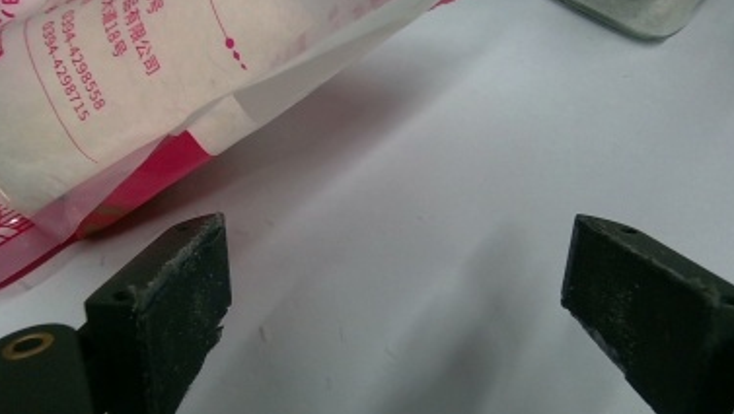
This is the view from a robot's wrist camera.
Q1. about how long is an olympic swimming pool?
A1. 50 metres

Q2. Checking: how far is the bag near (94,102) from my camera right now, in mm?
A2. 85 mm

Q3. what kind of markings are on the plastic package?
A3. pinkish-red chinese characters and numbers

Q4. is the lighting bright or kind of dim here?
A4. kind of dim, with soft shadows

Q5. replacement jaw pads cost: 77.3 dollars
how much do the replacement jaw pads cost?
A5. 77.3 dollars

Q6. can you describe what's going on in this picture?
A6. two dark gripper jaws are open over a plain whitish surface. a plastic package with pinkish-red printing lies at the upper left, and the corner of a greyish object pokes in at the top right.

